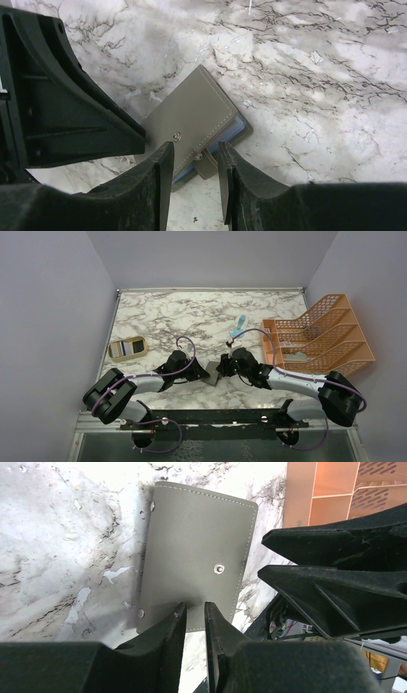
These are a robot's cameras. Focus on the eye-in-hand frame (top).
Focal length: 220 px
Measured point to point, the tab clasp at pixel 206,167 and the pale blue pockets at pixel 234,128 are 41 mm apart.
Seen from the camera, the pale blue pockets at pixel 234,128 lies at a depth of 194 mm.
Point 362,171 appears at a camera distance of 170 mm.
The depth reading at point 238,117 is 196 mm.
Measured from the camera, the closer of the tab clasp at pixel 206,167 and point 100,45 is the tab clasp at pixel 206,167.
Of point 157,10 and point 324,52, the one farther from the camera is point 157,10.
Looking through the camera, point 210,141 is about 185 mm away.
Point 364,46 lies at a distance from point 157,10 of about 199 mm.
